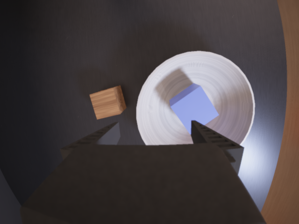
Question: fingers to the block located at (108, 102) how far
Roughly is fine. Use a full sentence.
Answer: The block located at (108, 102) sits 11 cm from the gripper's fingertips.

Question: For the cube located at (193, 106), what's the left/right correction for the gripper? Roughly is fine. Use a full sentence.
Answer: The left-right offset of the cube located at (193, 106) with respect to the end effector is 5 cm to the right.

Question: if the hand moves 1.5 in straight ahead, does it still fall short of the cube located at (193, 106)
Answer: Yep.

